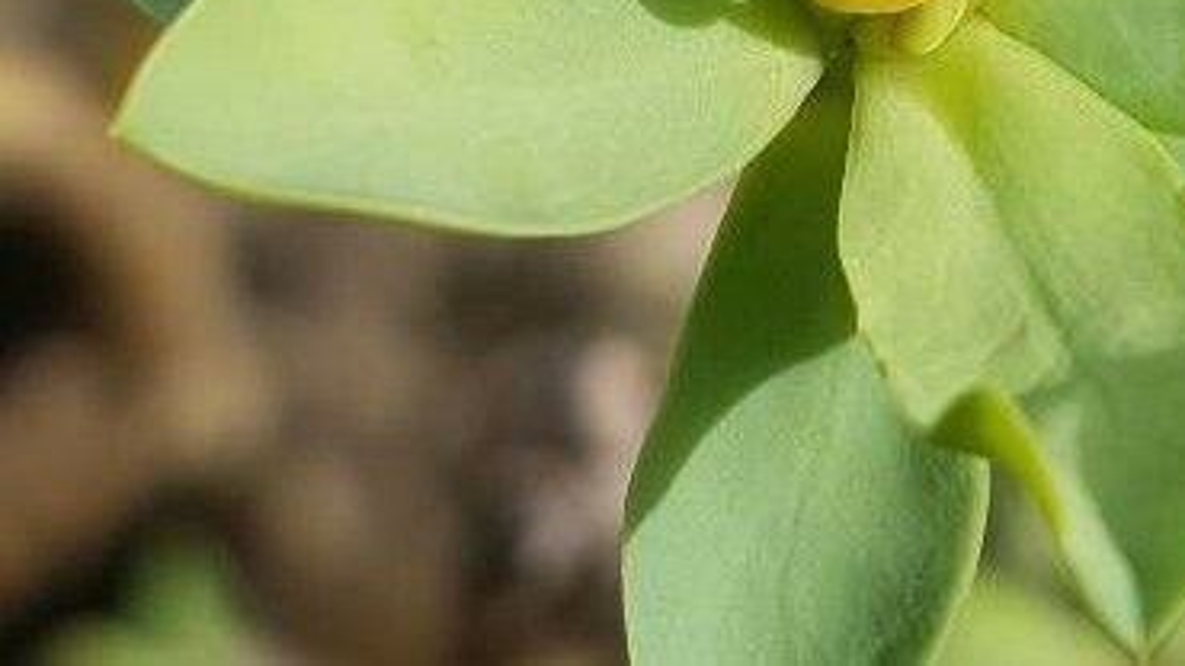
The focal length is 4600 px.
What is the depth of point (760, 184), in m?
0.122
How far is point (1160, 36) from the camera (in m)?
0.118
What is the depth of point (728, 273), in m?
0.121
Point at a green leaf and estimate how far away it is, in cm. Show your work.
Location: (475, 78)
Edge pixels: (129, 91), (815, 65)
Span in the image = √((815 − 129)² + (91 − 65)²) = 686 px
True span ≈ 1.7 cm
Depth = focal length × true span / span in the image = 4600 × 1.7 / 686 = 11.4 cm
